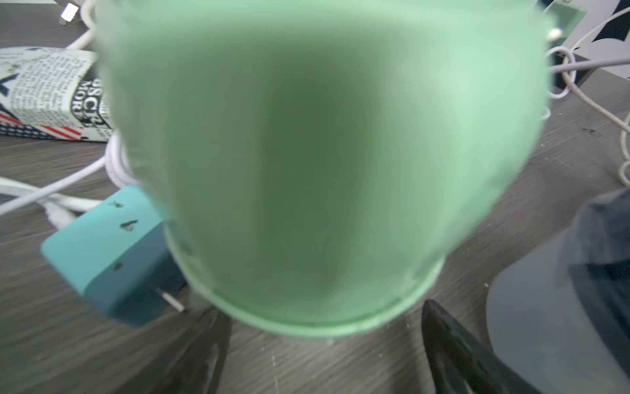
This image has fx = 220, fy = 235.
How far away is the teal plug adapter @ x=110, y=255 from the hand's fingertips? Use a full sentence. The teal plug adapter @ x=110, y=255 lies roughly 83 mm from the fingertips.
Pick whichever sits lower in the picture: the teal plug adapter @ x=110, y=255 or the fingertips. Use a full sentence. The fingertips are lower in the picture.
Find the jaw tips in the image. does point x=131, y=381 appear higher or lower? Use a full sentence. In the image, point x=131, y=381 appears lower than the jaw tips.
